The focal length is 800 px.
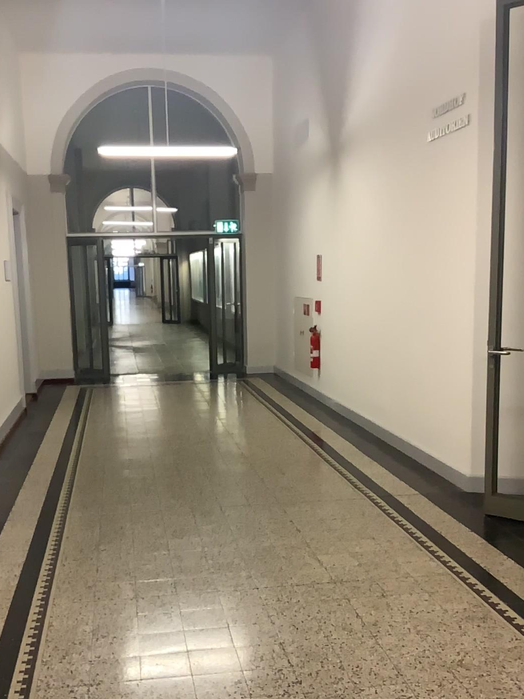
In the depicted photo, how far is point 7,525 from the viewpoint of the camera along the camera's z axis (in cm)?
481

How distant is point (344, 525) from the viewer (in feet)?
15.9

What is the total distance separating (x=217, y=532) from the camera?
4.73 meters

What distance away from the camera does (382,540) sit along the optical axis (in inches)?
180

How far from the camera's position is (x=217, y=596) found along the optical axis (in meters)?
3.81

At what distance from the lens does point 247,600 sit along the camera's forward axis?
12.4ft

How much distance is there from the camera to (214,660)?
3.17 m

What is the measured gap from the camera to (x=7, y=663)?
313 cm

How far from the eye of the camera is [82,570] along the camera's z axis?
413cm
